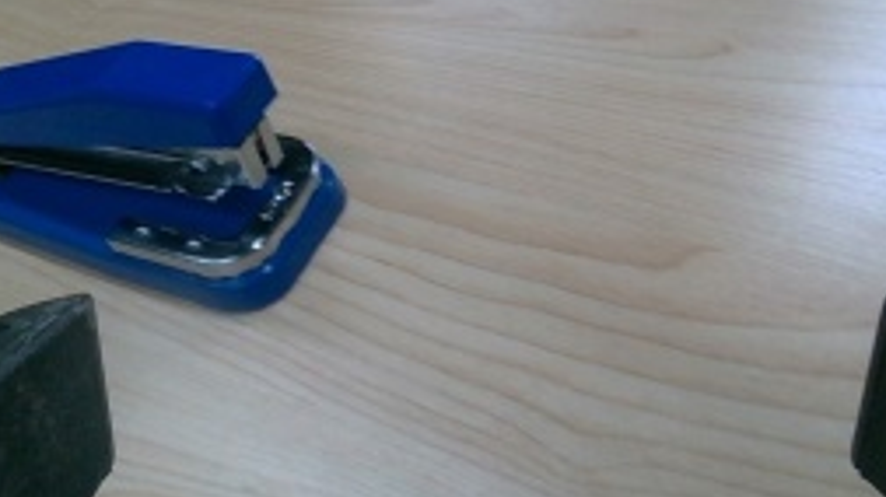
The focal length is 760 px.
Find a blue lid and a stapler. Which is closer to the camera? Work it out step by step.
Blue lid: at (138, 96), depth ≈ 18.7 cm
Stapler: at (117, 159), depth ≈ 21.7 cm
Compare the depths: 18.7 < 21.7
Closer: blue lid
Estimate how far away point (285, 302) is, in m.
0.210
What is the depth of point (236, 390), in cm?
19.3
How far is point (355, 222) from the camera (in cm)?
22.8
